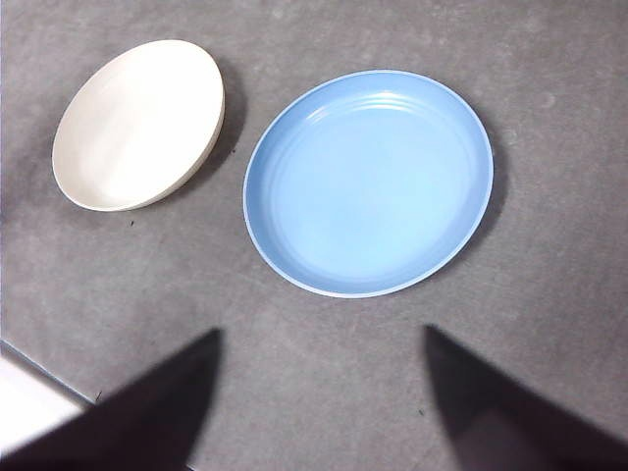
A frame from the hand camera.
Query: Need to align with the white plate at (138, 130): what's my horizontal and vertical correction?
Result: 7.6 in left / 0.2 in up
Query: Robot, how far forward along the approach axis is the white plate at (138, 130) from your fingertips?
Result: about 14.7 in
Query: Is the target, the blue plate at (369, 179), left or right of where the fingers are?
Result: right
